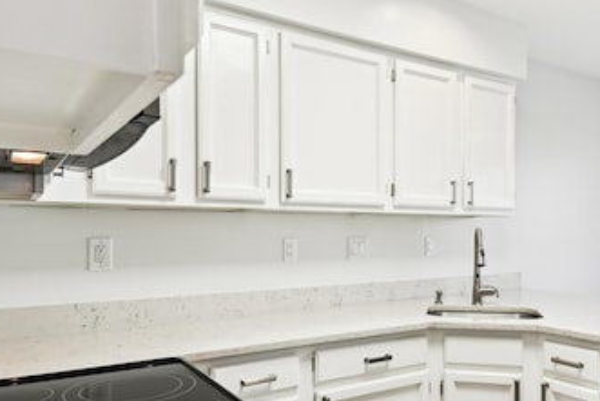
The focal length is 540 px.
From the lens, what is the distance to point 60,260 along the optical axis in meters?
2.12

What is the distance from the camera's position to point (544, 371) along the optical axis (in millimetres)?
2026

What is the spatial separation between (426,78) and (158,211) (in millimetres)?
1423

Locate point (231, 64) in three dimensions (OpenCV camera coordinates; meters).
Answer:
(-0.26, -0.52, 2.18)

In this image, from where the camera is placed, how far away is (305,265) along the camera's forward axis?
2.64m

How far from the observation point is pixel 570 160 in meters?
3.80

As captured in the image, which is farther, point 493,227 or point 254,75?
point 493,227

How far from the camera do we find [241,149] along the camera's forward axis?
217cm

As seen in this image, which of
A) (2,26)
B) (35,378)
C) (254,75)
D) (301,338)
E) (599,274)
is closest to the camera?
(2,26)

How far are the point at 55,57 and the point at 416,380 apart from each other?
1987mm

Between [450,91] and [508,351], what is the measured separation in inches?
52.8

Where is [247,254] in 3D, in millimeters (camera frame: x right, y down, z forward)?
(-230, 254, 2491)

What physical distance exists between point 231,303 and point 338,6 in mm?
1383

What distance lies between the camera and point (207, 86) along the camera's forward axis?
6.92 ft

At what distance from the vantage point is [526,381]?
6.74ft

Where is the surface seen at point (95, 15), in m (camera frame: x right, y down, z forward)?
(-0.15, -0.14, 0.43)

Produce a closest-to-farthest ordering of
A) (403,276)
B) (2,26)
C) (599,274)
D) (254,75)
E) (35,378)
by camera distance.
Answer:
(2,26) → (35,378) → (254,75) → (403,276) → (599,274)

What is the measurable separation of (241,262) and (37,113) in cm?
183

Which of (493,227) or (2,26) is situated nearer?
(2,26)

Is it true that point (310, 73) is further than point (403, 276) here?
No

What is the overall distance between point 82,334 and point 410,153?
161 centimetres

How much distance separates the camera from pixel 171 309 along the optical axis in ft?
7.42

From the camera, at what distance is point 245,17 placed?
2.23 metres
